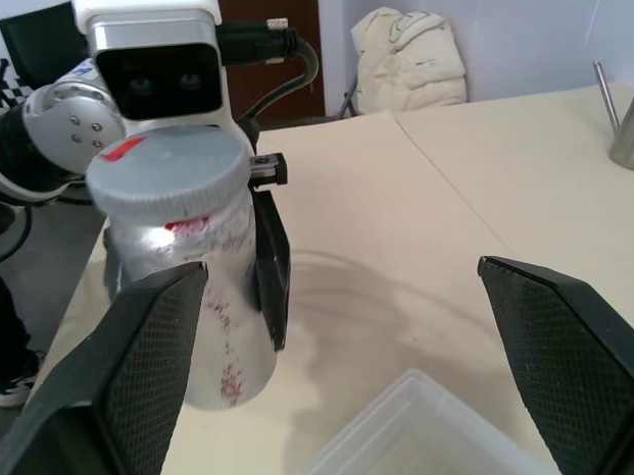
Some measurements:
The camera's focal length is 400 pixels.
Prompt: What distance separates the point at (263, 251) from the camera? (in centimetres) A rough figure will do. Just the number.
Response: 14

Prompt: What distance separates the point at (404, 15) from the camera? (in centimetres) A rough figure will do. Just the number.
Response: 121

Prompt: What distance separates the point at (260, 239) from the camera? (in centimetres) A rough figure will do. Just the number.
Response: 15

Prompt: What distance separates the point at (429, 431) from the camera? (in centimetres) A rough figure will do. Just the number.
Response: 24

Prompt: What distance separates the point at (444, 310) from the camera? (in centimetres) A rough figure will do. Just the number.
Response: 31

Prompt: What distance separates the point at (169, 48) from the camera? (in centimetres) A rough figure will do. Just the number.
Response: 13

Prompt: For the log: distance between the point at (429, 431) and the point at (169, 48)? (in centimetres) A rough figure will do. Just the number.
Response: 24

